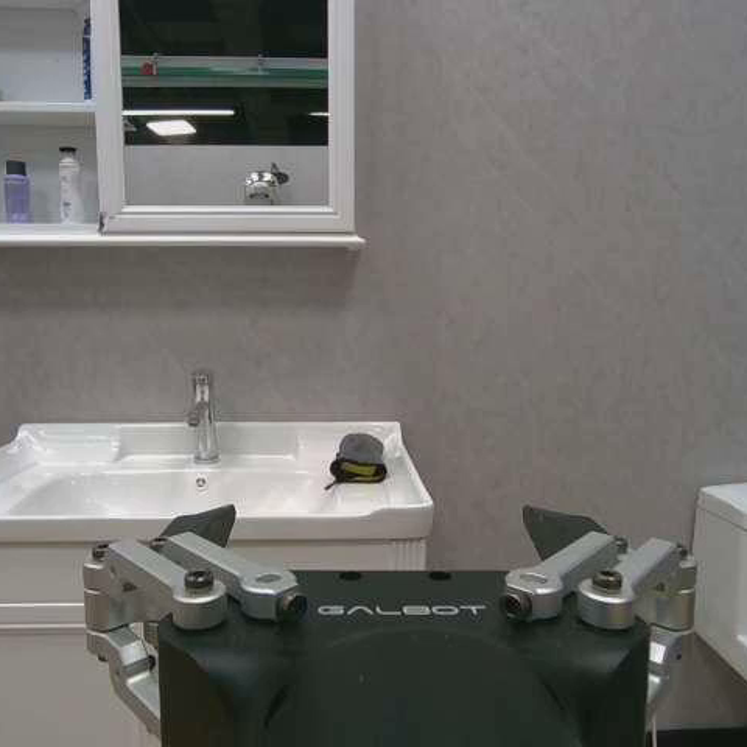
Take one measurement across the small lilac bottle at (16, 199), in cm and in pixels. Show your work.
Real size: about 11.8 cm
Edges: (14, 160), (18, 222)
Size in the image = sqrt((18 - 14)^2 + (222 - 160)^2) = 62 px
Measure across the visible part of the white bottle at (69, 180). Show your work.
Real size: about 14.4 cm
Edges: (67, 146), (72, 222)
Size in the image = sqrt((72 - 67)^2 + (222 - 146)^2) = 76 px
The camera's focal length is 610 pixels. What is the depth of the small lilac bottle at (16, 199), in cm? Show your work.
Distance from the camera = focal length * real size / size in the image = 610 * 11.8 / 62 = 116.1 cm
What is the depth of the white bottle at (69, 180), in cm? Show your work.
Distance from the camera = focal length * real size / size in the image = 610 * 14.4 / 76 = 115.6 cm
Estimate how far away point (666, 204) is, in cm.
126.8
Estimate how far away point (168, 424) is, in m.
1.299
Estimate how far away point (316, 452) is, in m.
1.276
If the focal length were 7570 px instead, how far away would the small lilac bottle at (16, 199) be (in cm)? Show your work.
Distance from the camera = focal length * real size / size in the image = 7570 * 11.8 / 62 = 1440.7 cm
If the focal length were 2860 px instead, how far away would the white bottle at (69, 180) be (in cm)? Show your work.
Distance from the camera = focal length * real size / size in the image = 2860 * 14.4 / 76 = 541.9 cm
